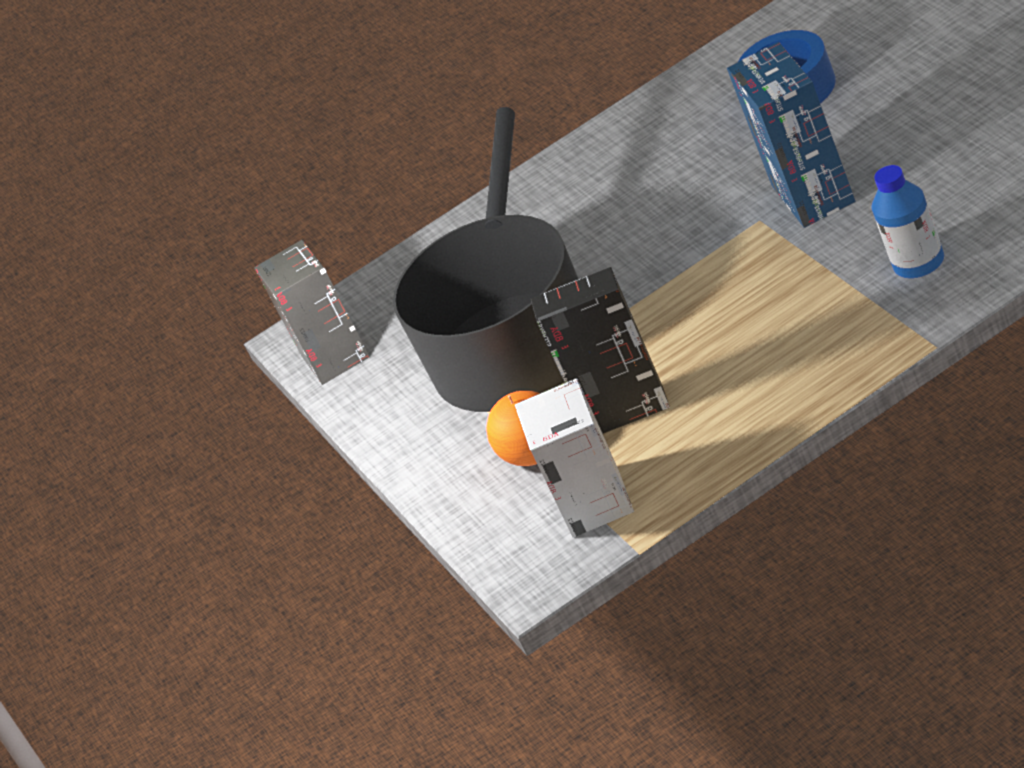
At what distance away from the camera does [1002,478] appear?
381.1 cm

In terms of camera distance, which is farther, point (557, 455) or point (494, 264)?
point (494, 264)

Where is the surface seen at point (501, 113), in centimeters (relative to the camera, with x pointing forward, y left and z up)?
(345.0, 1.2, 31.1)

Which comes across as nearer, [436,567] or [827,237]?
[827,237]

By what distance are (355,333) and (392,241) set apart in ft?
4.188

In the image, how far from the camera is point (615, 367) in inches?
123.64

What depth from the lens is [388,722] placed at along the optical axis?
12.722ft

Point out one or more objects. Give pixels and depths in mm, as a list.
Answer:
- box (312, 312): 3378 mm

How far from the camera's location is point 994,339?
4013 millimetres

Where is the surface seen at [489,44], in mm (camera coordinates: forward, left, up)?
(5007, 37, 566)

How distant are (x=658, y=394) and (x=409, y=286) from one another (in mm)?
340

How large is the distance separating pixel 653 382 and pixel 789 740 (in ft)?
2.123

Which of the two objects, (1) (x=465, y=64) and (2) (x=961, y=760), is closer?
(2) (x=961, y=760)

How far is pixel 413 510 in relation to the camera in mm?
3209

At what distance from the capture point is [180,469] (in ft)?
14.558

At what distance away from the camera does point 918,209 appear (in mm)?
3152

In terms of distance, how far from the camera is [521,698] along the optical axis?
3.824m

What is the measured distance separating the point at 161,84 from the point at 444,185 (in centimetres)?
77.8
